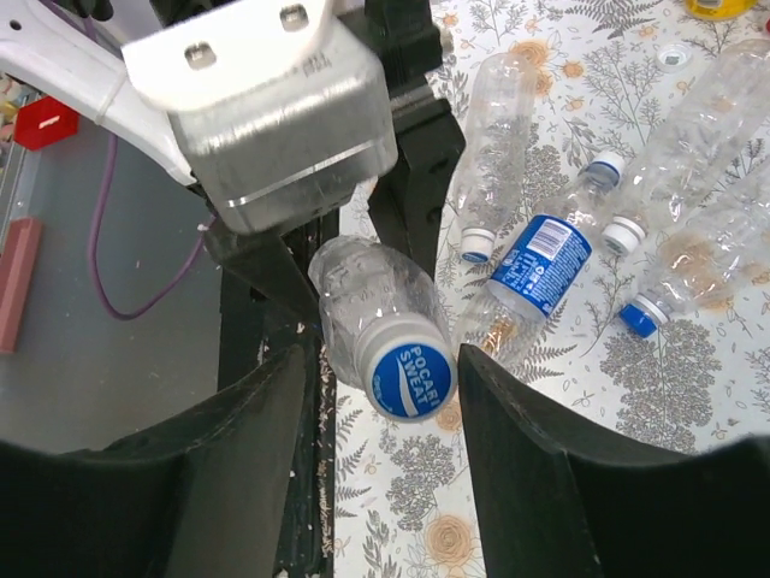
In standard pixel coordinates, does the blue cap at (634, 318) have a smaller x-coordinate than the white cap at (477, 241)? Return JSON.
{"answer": "no"}
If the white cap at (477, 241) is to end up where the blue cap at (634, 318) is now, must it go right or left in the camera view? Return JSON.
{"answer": "right"}
